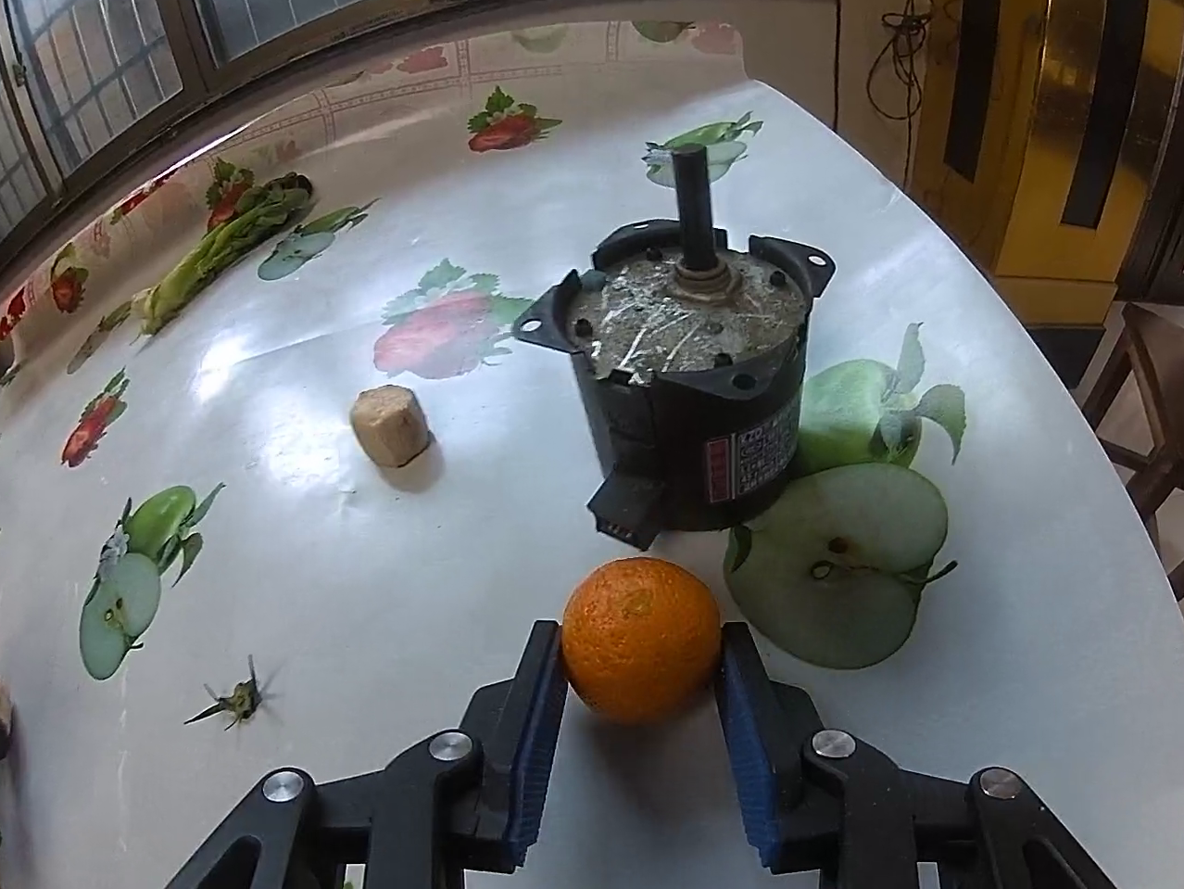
Input: Along the viewing direction, how far away is the black motor, in inches? Just the number.
Output: 4.7
Input: How far is the orange from where the picture was taken, in inches? Just the number.
Output: 4.0
Input: how far apart the orange at x=639, y=628 and the black motor at x=680, y=331
Use inches. Just the number.
Output: 2.5
Input: What width must the gripper clear to close on the orange, in inches? Just the number.
Output: 1.2
